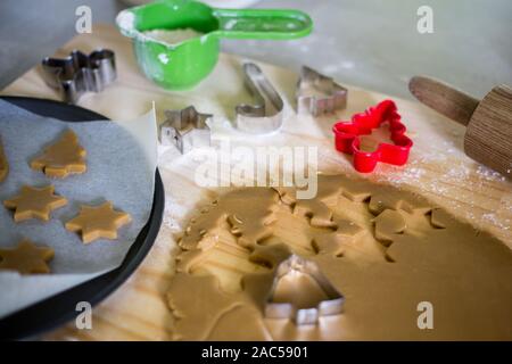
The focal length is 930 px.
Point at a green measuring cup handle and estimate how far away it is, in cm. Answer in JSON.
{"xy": [262, 24], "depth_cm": 81.5}
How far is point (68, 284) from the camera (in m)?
0.615
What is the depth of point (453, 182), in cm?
71.9
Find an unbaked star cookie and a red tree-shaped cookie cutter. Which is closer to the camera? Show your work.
Unbaked star cookie: at (98, 222), depth ≈ 65.7 cm
Red tree-shaped cookie cutter: at (365, 129), depth ≈ 76.7 cm
Depths: 65.7 < 76.7
Closer to the camera: unbaked star cookie
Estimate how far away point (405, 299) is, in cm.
62.5
